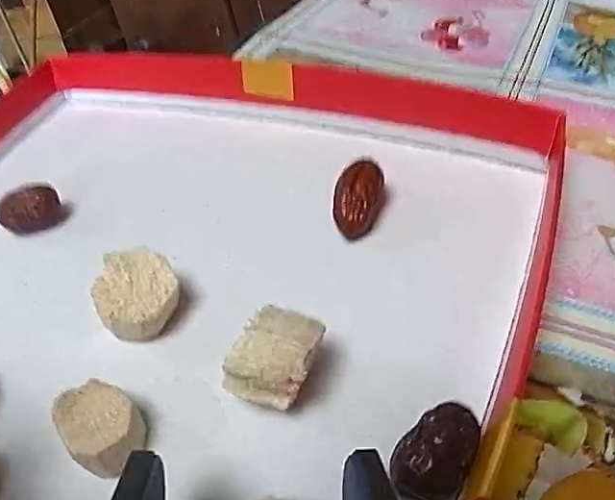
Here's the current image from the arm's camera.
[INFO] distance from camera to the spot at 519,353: 0.14 meters
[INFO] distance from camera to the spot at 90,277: 0.20 meters
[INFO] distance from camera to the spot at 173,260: 0.20 meters
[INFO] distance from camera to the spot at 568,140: 0.24 meters
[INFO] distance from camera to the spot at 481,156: 0.23 meters
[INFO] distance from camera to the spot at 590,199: 0.21 meters
